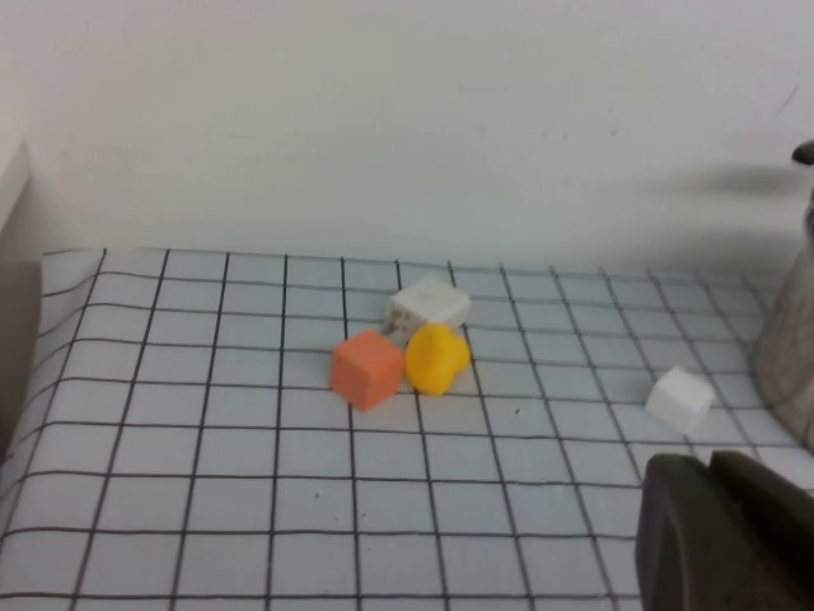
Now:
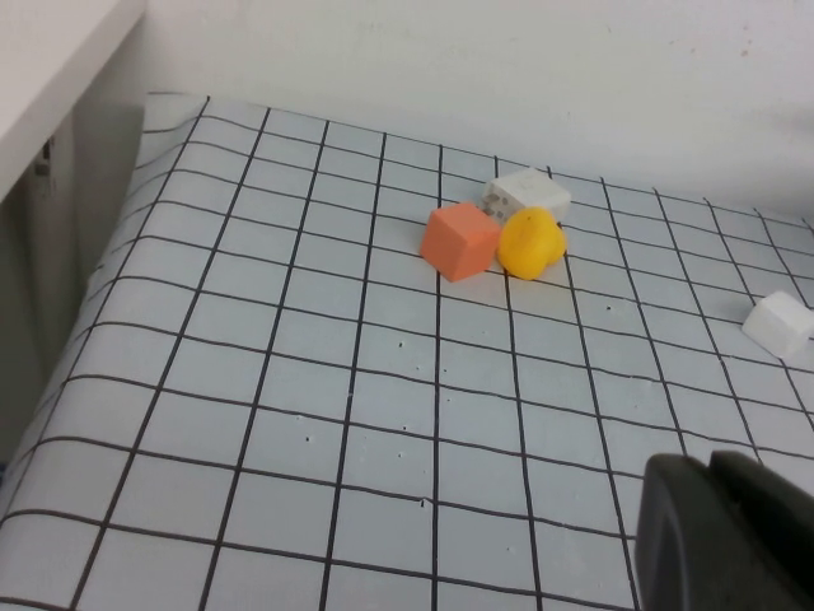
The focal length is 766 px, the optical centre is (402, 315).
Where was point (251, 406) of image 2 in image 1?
[169, 598]
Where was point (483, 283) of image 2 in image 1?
[395, 406]
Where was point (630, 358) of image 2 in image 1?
[541, 463]
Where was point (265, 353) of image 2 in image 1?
[180, 533]
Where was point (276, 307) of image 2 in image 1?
[189, 477]
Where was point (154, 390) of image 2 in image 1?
[70, 599]
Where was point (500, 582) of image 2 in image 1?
out of view
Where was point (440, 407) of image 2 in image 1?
[361, 559]
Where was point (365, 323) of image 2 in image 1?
[280, 478]
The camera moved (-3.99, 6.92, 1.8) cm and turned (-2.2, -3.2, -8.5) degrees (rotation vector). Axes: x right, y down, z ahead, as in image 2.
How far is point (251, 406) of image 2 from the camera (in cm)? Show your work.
In image 1: (169, 598)
Lens distortion: small
Corrected for the turn = (169, 598) rotated by (2.2, 3.2, 8.5) degrees = (182, 528)
Disparity in y = 528 − 406 = 122 px
Pixels from centre = 528 − 315 = 213 px
Depth = (focal length × move down − pixels from centre × move ahead) / disparity = (766 × 6.92 − 213 × 1.8) / 122 = (5300.72 − 383.4) / 122 = 4917.32 / 122 = 40.3 cm
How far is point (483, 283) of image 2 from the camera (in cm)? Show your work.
In image 1: (395, 406)
Lens distortion: small
Corrected for the turn = (395, 406) rotated by (2.2, 3.2, 8.5) degrees = (426, 378)
Disparity in y = 378 − 283 = 95 px
Pixels from centre = 378 − 315 = 63 px
Depth = (focal length × move down − pixels from centre × move ahead) / disparity = (766 × 6.92 − 63 × 1.8) / 95 = (5300.72 − 113.4) / 95 = 5187.32 / 95 = 54.6 cm
